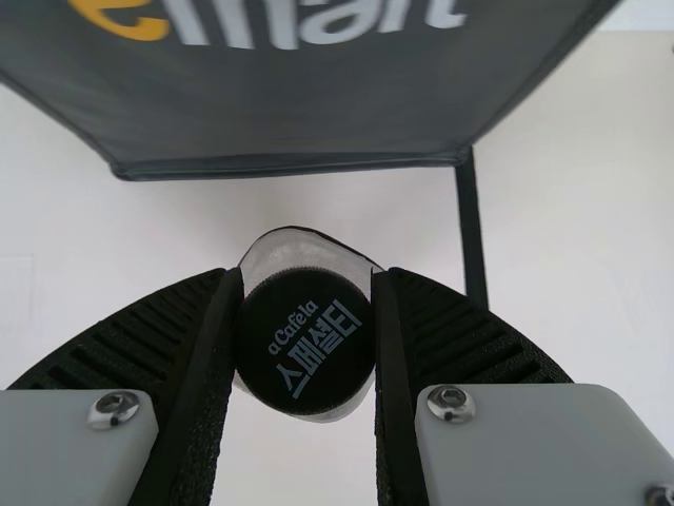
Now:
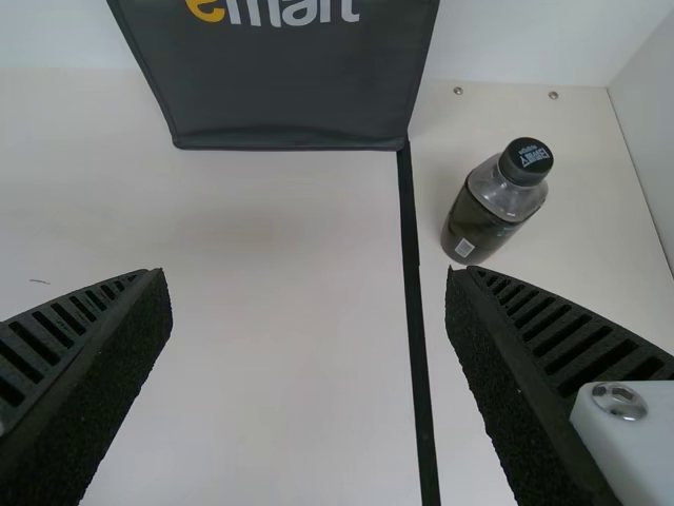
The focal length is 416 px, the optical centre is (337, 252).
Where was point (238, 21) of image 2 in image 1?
[201, 41]
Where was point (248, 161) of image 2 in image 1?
[234, 196]
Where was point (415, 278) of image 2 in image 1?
hidden
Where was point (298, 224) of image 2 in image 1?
hidden
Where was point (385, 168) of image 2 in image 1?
[440, 195]
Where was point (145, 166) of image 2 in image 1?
[77, 213]
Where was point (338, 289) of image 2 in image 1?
hidden
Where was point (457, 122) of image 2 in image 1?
[542, 108]
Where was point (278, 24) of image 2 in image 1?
[289, 44]
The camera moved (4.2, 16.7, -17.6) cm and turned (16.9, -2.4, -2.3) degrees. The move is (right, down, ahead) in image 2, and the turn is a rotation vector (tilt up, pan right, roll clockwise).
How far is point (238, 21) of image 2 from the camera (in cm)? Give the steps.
In image 1: (201, 41)
Lens distortion: small
Without the rotation = (201, 41) rotated by (-16.9, 2.4, 2.3) degrees = (237, 176)
Disparity in y = 176 - 21 = 155 px
Pixels from centre = 176 - 252 = -76 px
Depth = (focal length · move down - pixels from centre · move ahead) / disparity = (416 · 16.7 - (-76) · (-17.6)) / 155 = (6947.2 - 1337.6) / 155 = 5609.6 / 155 = 36.2 cm
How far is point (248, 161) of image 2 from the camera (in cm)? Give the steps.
In image 1: (234, 196)
Lens distortion: small
Without the rotation = (234, 196) rotated by (-16.9, 2.4, 2.3) degrees = (252, 316)
Disparity in y = 316 - 161 = 155 px
Pixels from centre = 316 - 252 = 64 px
Depth = (focal length · move down - pixels from centre · move ahead) / disparity = (416 · 16.7 - 64 · (-17.6)) / 155 = (6947.2 - (-1126.4)) / 155 = 8073.6 / 155 = 52.1 cm
